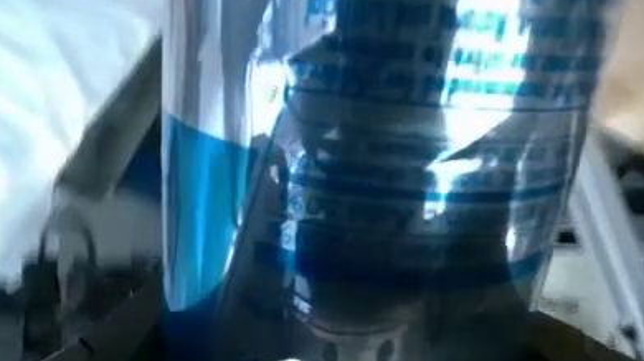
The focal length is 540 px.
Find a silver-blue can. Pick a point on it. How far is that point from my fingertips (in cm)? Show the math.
Where the fingertips would meet: pixel (324, 292), depth ≈ 10.9 cm
Silver-blue can: pixel (388, 27), depth ≈ 5.5 cm
Forward = object depth − fingertip depth = 5.5 − 10.9 = -5.4 cm
Right of the fingertips ≈ 0.1 cm
Down from the fingertips ≈ -3.6 cm
Straight-line distance = √(forward² + right² + down²) = √((-5.4)² + 0.1² + (-3.6)²) = 6.5 cm
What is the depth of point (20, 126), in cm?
57.9
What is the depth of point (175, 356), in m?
0.072
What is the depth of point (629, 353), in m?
0.295
